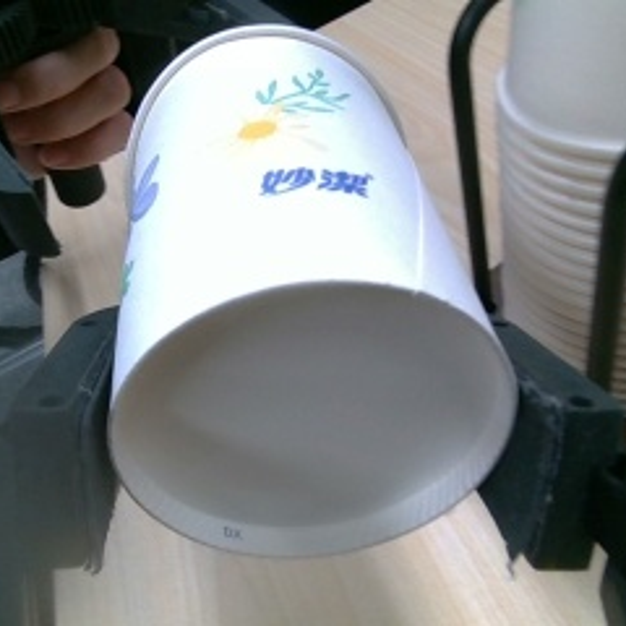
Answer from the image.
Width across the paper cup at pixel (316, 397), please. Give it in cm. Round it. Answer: 4 centimeters
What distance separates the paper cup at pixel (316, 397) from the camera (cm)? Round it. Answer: 6 centimeters
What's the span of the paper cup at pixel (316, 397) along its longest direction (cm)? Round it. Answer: 8 centimeters
